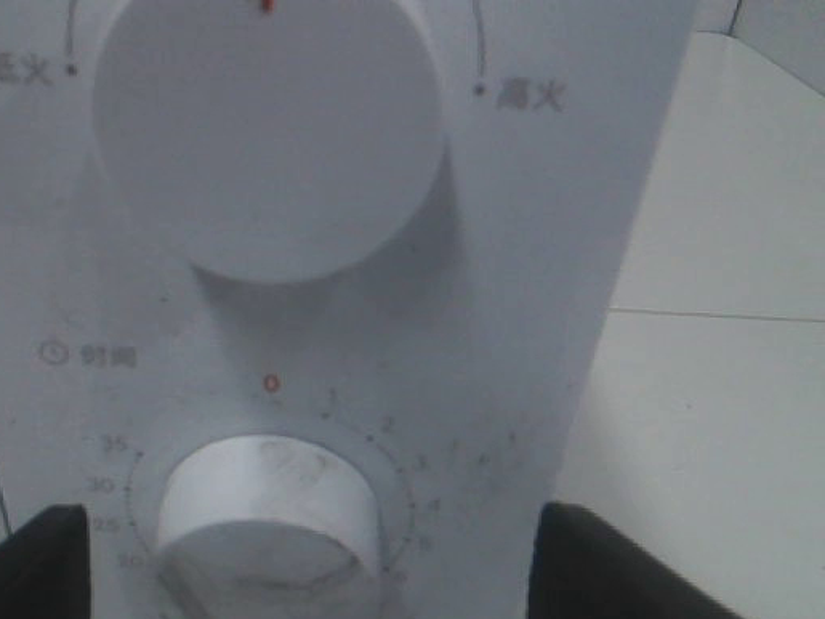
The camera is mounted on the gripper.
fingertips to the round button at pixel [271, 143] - left by 5 mm, up by 63 mm and back by 16 mm
